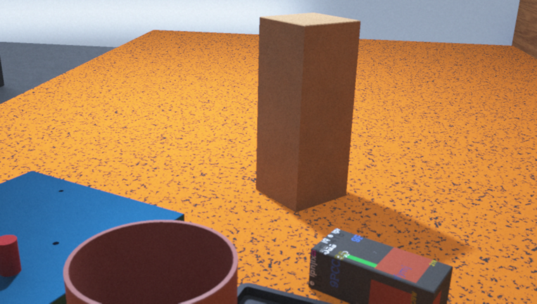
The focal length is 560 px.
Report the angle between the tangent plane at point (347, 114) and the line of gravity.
roughly 0°

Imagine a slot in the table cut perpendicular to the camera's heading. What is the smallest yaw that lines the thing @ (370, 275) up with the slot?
roughly 34°

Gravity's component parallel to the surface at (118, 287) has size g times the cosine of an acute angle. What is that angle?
roughly 2°

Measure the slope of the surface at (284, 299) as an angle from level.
roughly 90°

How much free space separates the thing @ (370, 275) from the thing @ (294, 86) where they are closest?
roughly 104 mm

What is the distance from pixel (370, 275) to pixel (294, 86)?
roughly 209 mm

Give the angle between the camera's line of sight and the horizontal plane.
roughly 21°

